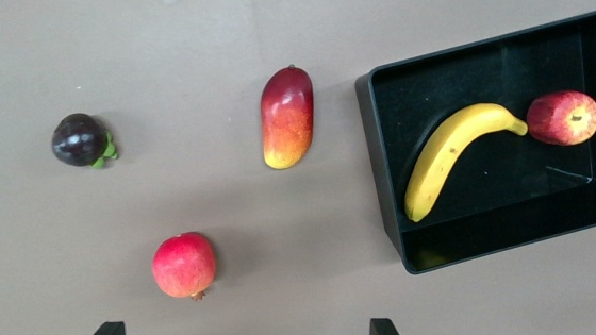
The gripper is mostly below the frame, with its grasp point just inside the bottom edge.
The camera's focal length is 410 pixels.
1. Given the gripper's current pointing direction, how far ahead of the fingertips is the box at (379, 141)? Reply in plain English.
The approach depth from the fingertips to the box is about 30.3cm.
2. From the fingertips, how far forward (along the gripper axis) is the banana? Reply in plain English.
Along the tool axis, the banana sits beyond the tool tip by 34.5cm.
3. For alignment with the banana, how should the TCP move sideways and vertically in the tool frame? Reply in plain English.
The alignment correction needed for the banana in the gripper's frame is 22.1cm to the right and 5.3cm up.
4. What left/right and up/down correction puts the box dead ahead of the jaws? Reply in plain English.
Lining up the fingers on the box means moving them 12.4cm to the right and 7.1cm up.
